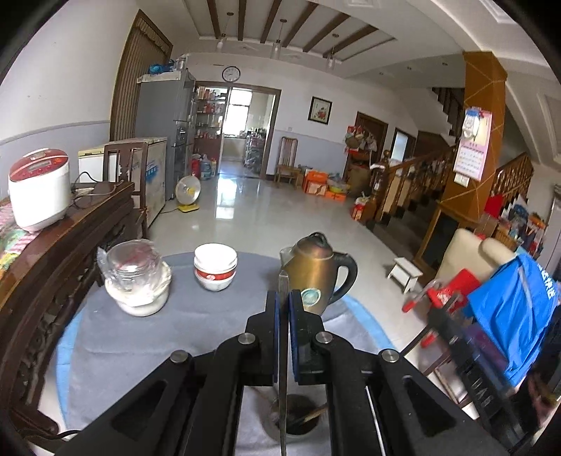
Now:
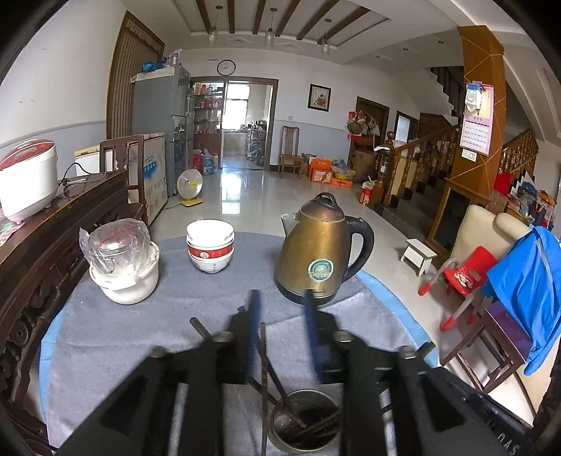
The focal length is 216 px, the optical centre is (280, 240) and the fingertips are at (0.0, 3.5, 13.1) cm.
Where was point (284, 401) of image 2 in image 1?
[280, 400]
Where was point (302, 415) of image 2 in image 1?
[289, 412]
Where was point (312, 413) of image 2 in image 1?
[296, 411]
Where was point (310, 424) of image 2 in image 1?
[297, 417]
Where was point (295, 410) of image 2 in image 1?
[286, 407]
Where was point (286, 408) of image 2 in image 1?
[281, 405]
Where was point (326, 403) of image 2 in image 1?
[308, 403]
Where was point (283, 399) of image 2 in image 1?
[279, 398]
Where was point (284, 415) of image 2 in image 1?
[276, 412]
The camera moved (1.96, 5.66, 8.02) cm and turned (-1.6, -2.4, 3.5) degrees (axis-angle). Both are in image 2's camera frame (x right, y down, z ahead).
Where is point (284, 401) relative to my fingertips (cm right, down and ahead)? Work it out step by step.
Same point in image 1: (280, 400)
Lens distortion: too large to triangulate
Depth ≈ 19.1 cm
Right of the camera ≈ 0.5 cm
Down from the camera ≈ 17.9 cm
Offset = (right, down, depth) − fingertips = (0.5, 17.9, 19.1) − (0.0, 3.5, 13.1) = (0.5, 14.4, 6.0) cm
Is that point where the fingertips would close? no
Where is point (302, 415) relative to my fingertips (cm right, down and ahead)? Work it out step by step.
Same point in image 1: (289, 412)
Lens distortion: too large to triangulate
Depth ≈ 21.3 cm
Right of the camera ≈ 3.0 cm
Down from the camera ≈ 22.9 cm
Offset = (right, down, depth) − fingertips = (3.0, 22.9, 21.3) − (0.0, 3.5, 13.1) = (3.0, 19.4, 8.2) cm
Is that point where the fingertips would close? no
